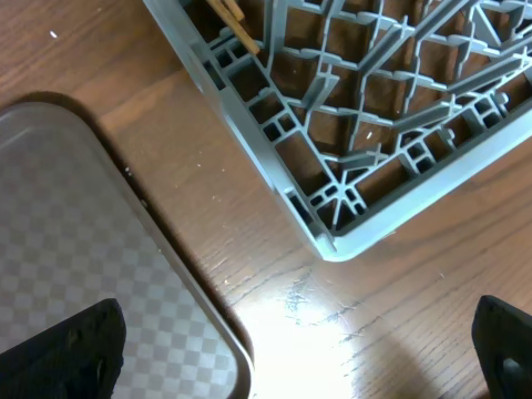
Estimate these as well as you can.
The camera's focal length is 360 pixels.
Please estimate how far the grey rack near (382, 200) lies ahead of the gripper tips along its pointing axis. Use centimetres.
Answer:
approx. 19.3 cm
Is the chopsticks near (229, 23) less than 12 cm from the gripper's fingertips? Answer yes or no.
Answer:
no
By how much, and which way, is the grey rack near (382, 200) off to the side of the gripper in centimetres?
Answer:
7.3 cm right
